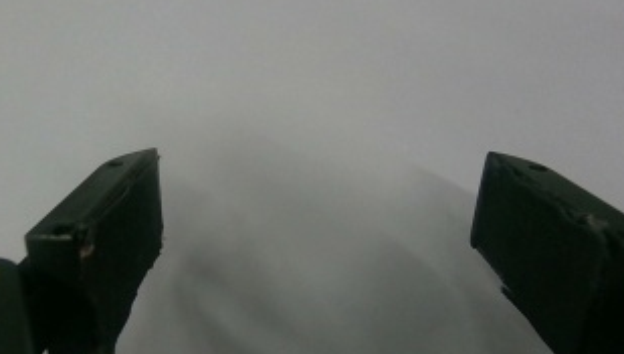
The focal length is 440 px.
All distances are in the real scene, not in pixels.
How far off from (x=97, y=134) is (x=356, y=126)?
0.10m

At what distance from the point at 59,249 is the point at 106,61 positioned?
0.13m

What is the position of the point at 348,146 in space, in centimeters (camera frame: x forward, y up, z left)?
(16.0, 1.1, -1.3)

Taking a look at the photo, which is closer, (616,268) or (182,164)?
(616,268)

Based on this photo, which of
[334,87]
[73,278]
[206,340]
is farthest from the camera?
[334,87]

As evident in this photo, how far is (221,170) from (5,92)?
93mm

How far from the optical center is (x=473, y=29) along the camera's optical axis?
19.2cm

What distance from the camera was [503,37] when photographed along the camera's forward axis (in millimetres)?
191

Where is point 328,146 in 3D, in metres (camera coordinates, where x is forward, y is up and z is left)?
(0.159, 0.011, -0.005)

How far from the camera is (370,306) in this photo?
13.6 centimetres

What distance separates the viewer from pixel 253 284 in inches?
5.35

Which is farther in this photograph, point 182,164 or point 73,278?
point 182,164

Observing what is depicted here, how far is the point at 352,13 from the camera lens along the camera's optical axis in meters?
0.19

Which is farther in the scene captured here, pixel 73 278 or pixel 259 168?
pixel 259 168

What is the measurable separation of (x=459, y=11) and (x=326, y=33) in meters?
0.06

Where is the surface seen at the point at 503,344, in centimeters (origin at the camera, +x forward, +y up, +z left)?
(13.5, -4.9, -5.5)

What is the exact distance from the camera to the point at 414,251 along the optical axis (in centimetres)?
14.5

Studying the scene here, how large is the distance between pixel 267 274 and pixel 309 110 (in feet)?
0.21

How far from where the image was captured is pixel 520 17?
19.8 cm

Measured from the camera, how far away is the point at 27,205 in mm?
140

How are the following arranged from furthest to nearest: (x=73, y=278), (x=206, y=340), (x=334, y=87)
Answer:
(x=334, y=87), (x=206, y=340), (x=73, y=278)

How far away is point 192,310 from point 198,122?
6.7cm

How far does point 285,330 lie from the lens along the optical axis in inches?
5.16
